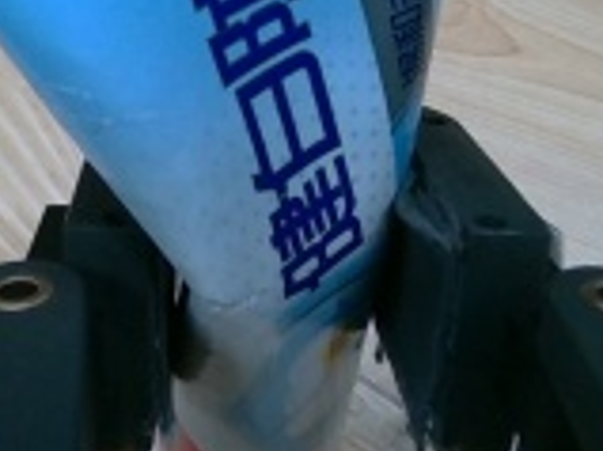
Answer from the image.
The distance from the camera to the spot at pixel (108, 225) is 0.08 metres.
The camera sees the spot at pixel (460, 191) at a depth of 0.08 metres.
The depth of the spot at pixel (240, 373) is 0.09 metres.
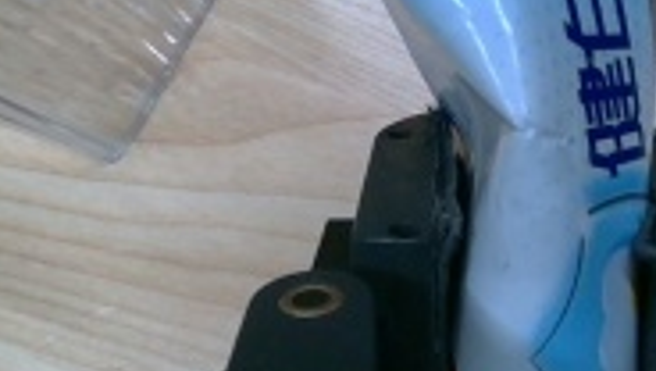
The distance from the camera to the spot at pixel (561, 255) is 0.08 metres.
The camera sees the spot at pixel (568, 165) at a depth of 0.07 metres.
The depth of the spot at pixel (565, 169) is 0.07 metres.
